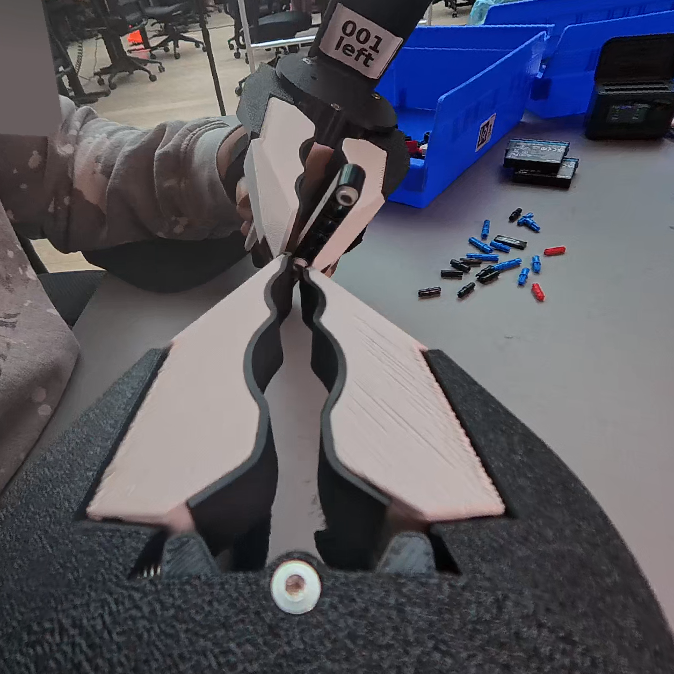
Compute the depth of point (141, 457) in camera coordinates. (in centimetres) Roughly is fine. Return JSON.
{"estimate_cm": 7}

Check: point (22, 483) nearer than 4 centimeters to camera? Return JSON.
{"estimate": false}

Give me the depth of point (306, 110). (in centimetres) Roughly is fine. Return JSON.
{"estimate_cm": 21}

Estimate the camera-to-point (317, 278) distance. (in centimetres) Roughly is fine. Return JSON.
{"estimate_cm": 12}

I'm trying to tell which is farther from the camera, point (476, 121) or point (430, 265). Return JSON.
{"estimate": "point (476, 121)"}

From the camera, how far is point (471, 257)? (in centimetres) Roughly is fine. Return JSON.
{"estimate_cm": 35}

